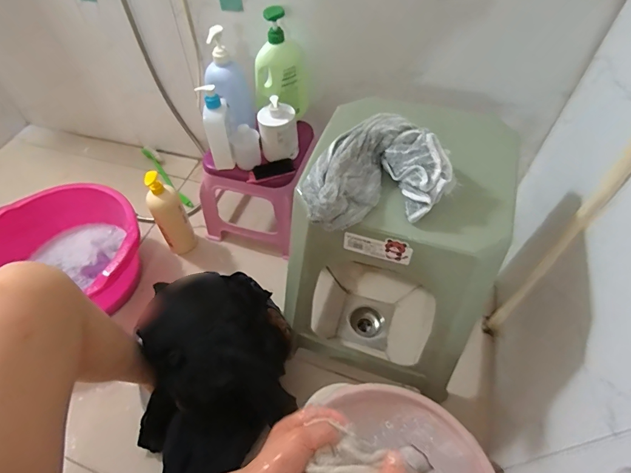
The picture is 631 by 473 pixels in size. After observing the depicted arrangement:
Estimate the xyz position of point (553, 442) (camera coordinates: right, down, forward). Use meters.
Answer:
(0.326, 0.284, 0.557)

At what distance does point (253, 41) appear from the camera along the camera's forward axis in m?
0.88

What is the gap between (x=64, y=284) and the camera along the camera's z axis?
0.47 metres

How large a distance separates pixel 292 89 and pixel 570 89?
1.893ft

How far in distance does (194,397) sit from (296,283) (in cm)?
25.7

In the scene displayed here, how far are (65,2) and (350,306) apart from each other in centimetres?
114.5

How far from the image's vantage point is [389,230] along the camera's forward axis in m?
0.50

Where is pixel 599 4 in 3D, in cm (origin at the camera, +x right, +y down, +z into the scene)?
(49.2, -40.4, 70.8)

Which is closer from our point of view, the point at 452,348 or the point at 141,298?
the point at 452,348

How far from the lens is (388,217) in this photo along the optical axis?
508 mm

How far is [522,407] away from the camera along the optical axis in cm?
69.5

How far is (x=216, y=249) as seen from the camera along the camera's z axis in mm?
1105

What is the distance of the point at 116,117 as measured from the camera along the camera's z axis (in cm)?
134.3

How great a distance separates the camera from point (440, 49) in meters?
0.83

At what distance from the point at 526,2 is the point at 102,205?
1.09 meters

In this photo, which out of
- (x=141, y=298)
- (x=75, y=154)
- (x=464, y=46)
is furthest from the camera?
(x=75, y=154)

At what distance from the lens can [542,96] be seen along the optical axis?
2.771ft

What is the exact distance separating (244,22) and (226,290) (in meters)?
0.62

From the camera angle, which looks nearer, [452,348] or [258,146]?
[452,348]

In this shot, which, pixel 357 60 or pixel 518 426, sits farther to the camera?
pixel 357 60

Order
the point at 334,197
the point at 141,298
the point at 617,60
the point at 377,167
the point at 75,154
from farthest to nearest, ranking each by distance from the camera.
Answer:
the point at 75,154
the point at 141,298
the point at 617,60
the point at 377,167
the point at 334,197

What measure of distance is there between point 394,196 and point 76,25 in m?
1.13

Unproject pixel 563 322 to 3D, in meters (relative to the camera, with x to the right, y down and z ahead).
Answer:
(0.379, 0.133, 0.621)
